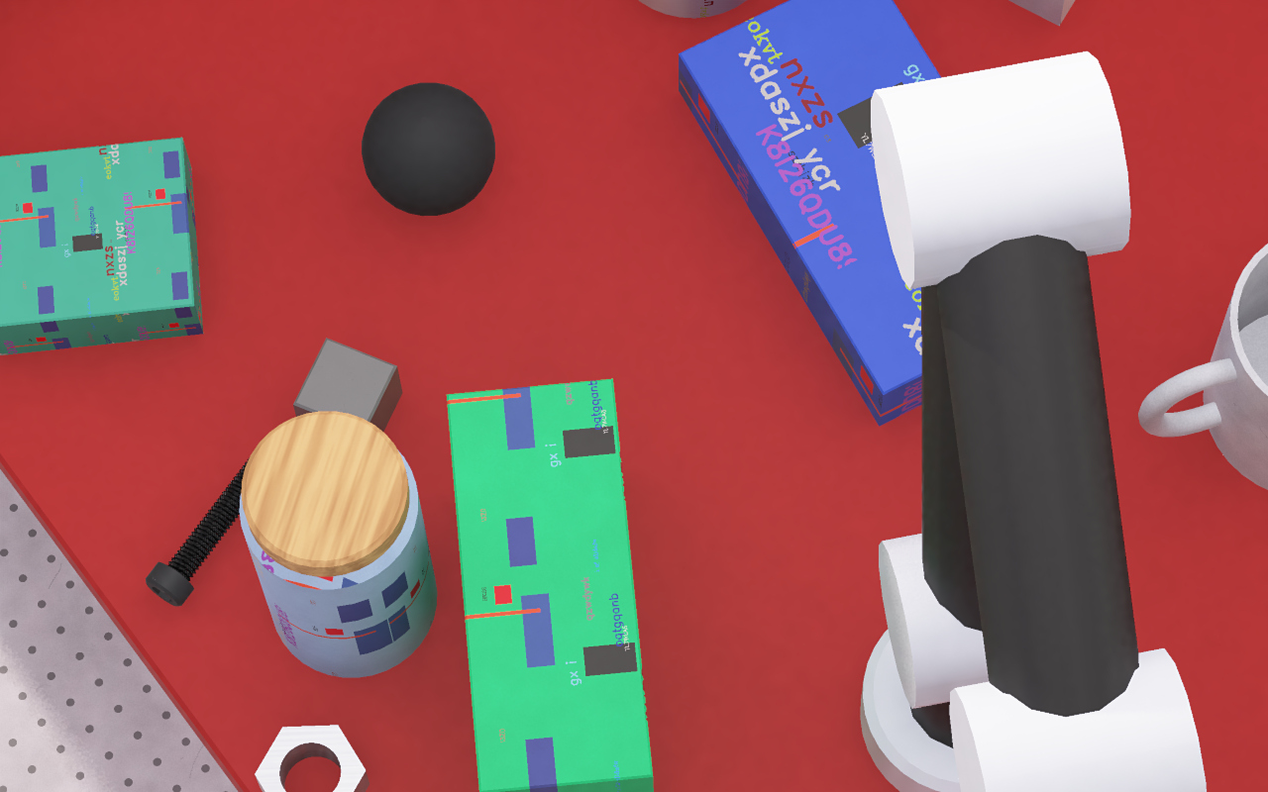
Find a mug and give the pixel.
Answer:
(1226, 382)

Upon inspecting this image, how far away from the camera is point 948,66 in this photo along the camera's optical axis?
1.635 meters

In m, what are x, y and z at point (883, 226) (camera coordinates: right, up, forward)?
(0.104, 0.071, 1.567)

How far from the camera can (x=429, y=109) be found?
1.569 metres

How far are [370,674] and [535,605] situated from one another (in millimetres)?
122

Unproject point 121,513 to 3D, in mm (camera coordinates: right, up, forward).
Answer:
(-214, -49, 1566)

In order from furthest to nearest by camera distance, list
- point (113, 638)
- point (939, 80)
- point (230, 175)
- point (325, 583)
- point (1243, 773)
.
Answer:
point (113, 638)
point (230, 175)
point (1243, 773)
point (325, 583)
point (939, 80)

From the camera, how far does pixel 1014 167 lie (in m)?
1.155

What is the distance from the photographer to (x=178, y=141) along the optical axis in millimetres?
1592

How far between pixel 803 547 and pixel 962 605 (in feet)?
0.681

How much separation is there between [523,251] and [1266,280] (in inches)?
12.35

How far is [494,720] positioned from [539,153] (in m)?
0.306

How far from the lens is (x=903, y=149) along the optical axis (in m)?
1.155

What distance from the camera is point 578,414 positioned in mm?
1464

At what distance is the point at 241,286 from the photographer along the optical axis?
1602 mm

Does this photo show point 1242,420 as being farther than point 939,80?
Yes

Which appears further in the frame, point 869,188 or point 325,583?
point 869,188

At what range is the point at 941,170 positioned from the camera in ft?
3.786

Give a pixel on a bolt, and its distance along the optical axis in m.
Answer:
(196,546), 1.545 m
